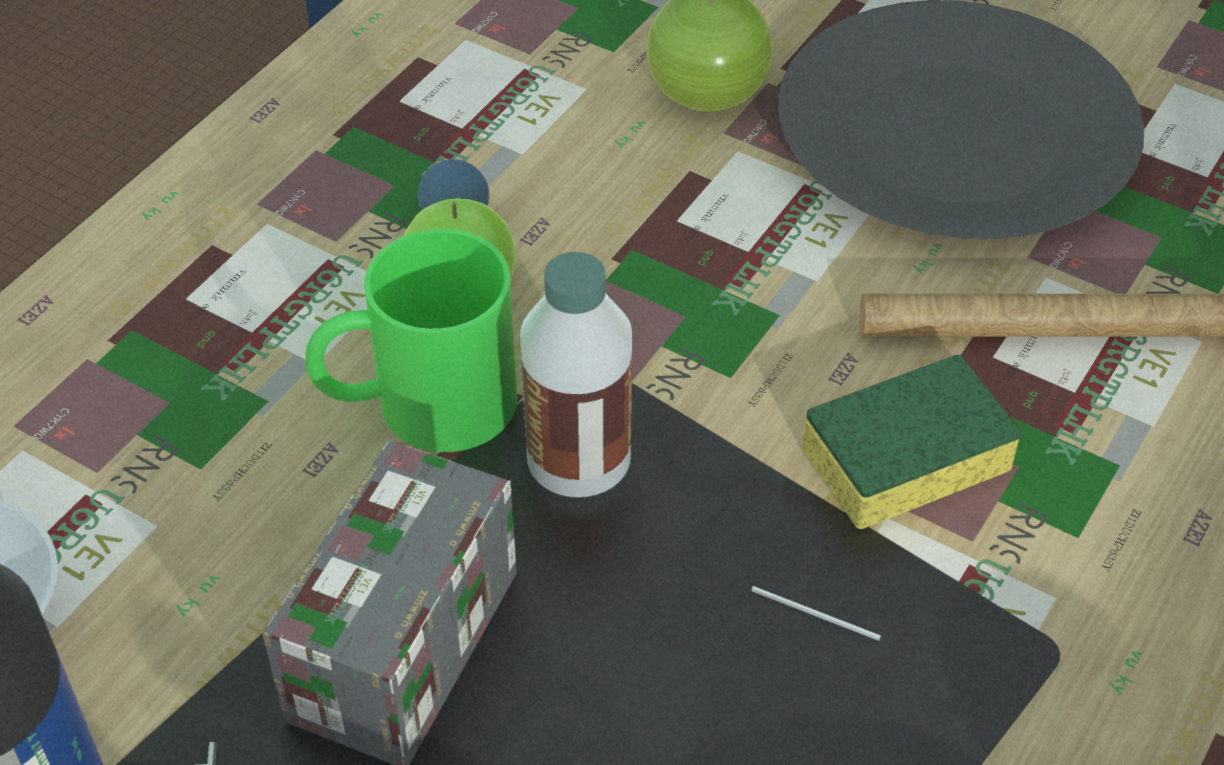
Q1. Let me know the depth of the box at (393, 602).
A1. 85.4 cm

Q2. Let me know the depth of point (725, 520).
A2. 98.4 cm

Q3. Let me know the depth of the plate at (961, 120).
A3. 119.0 cm

Q4. Let me know the depth of point (825, 108).
A4. 118.8 cm

